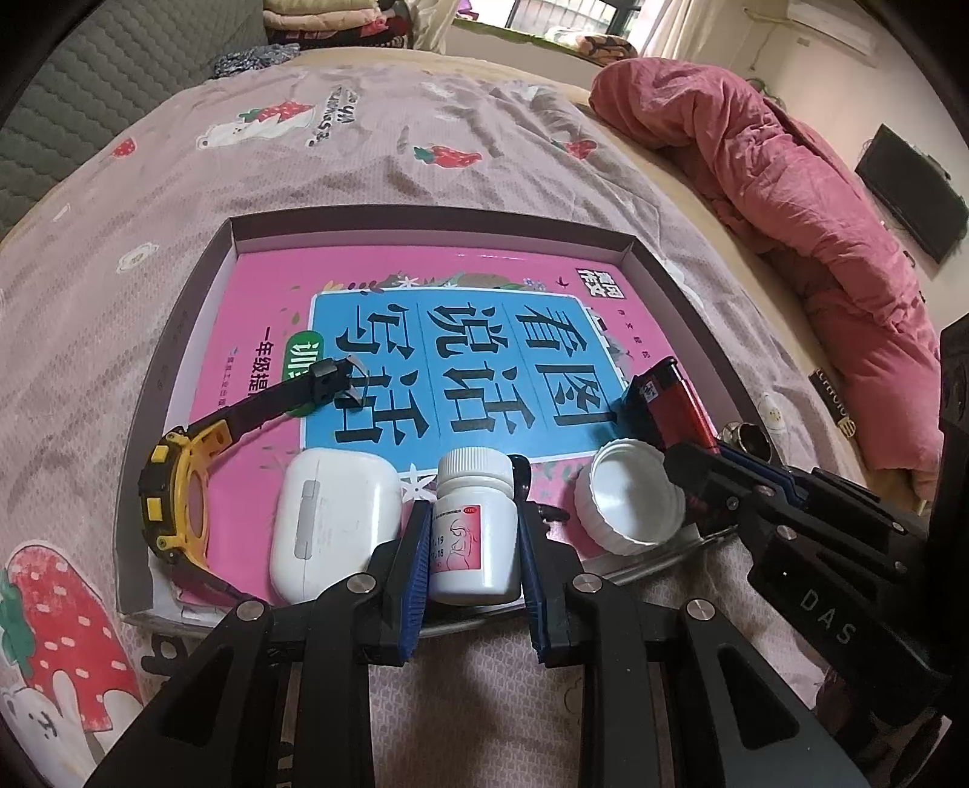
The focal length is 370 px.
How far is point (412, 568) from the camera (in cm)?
8.6
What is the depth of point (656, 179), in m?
0.525
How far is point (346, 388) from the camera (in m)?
0.153
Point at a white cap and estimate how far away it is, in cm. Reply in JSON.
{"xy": [469, 460], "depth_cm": 11.6}
